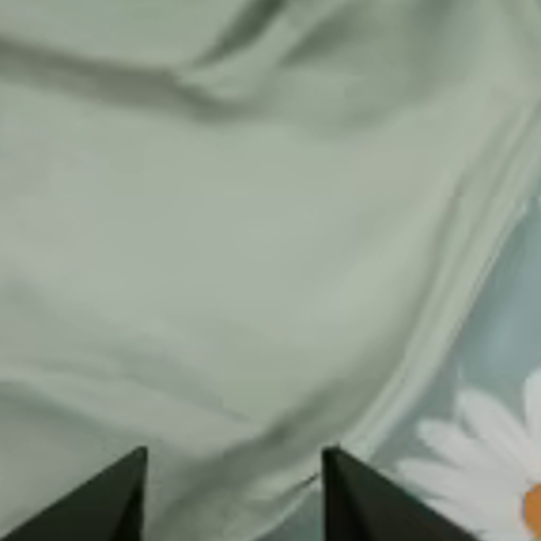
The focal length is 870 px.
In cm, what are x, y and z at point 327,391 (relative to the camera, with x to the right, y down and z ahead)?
(1.9, 4.1, 29.1)

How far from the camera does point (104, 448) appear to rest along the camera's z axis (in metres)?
0.334

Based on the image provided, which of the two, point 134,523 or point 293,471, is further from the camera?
point 293,471

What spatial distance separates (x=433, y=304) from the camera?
260 millimetres

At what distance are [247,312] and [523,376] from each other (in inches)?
3.43

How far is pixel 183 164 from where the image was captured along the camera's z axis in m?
0.257

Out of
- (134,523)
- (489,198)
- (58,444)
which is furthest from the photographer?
(58,444)

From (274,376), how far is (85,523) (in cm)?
15.1

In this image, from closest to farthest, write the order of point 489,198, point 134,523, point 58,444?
1. point 134,523
2. point 489,198
3. point 58,444

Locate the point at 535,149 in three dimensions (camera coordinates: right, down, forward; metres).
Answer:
(0.067, -0.031, 0.226)

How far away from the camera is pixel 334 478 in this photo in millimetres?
179

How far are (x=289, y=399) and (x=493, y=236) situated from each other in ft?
0.309

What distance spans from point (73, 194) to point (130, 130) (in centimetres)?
3.3

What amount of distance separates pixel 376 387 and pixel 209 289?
6.3 cm

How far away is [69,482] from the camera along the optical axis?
344mm

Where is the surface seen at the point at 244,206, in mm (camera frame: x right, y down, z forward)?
(-8, -19, 259)

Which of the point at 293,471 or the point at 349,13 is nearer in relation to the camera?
the point at 349,13

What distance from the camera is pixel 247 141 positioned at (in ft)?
0.812

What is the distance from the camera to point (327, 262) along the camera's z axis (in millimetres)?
262

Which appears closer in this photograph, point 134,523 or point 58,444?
point 134,523

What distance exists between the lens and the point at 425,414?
285 millimetres

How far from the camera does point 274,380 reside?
29.4cm

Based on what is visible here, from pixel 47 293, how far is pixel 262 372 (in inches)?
3.18
